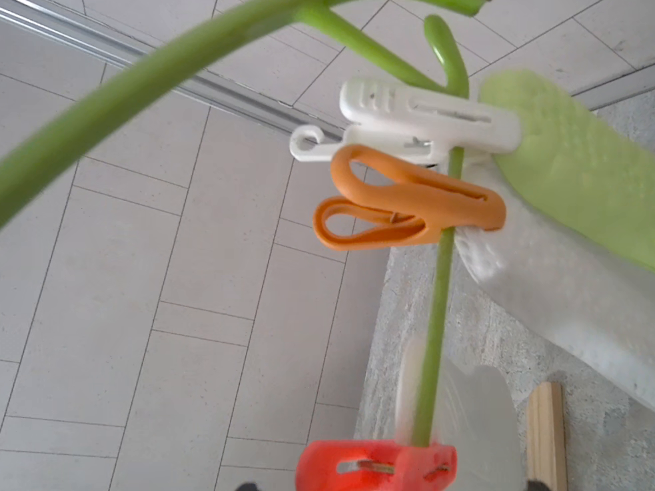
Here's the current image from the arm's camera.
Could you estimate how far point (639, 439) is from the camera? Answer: 29.0 centimetres or so.
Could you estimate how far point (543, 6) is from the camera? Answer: 33.9 centimetres or so.
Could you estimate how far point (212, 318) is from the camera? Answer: 67.4 centimetres or so.
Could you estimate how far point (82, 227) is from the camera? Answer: 62.3 centimetres or so.
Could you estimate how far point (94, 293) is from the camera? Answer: 62.8 centimetres or so.
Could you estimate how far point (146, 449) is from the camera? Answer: 64.7 centimetres or so.
